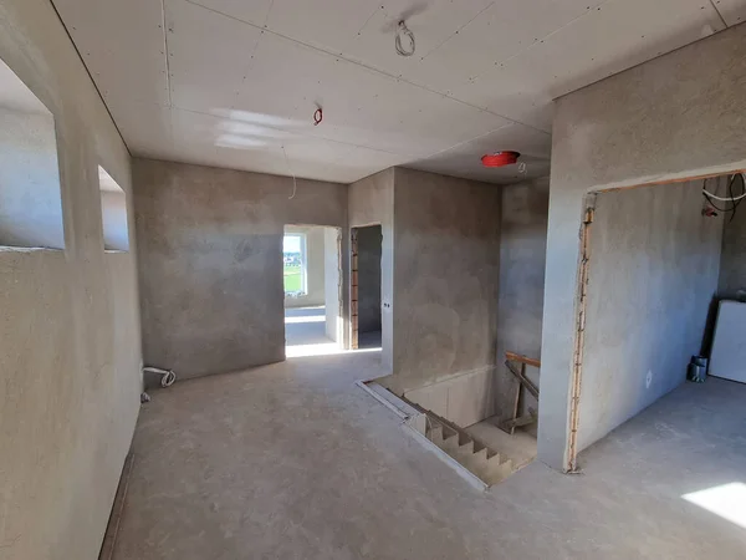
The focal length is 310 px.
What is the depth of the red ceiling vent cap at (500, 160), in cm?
318.9
